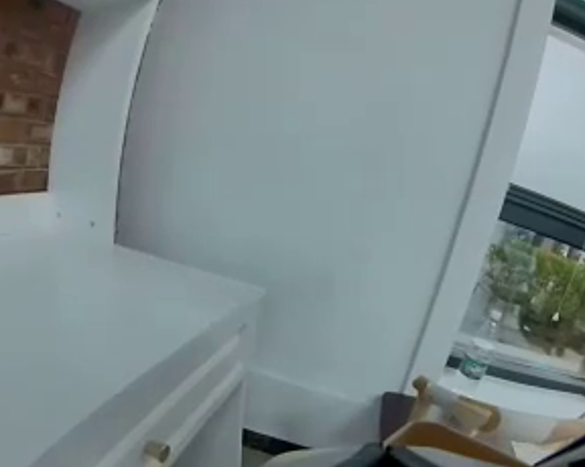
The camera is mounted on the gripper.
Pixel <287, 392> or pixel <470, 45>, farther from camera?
Looks like pixel <287, 392>.
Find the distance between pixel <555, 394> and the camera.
Estimated at 833 mm.
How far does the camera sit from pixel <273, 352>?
Depth: 939 mm.
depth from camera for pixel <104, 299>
Pixel <104, 299> sits about 426 mm away.
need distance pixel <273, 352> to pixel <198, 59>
Just about 935 mm.
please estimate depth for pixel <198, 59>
Roughly 942 mm from the viewpoint.
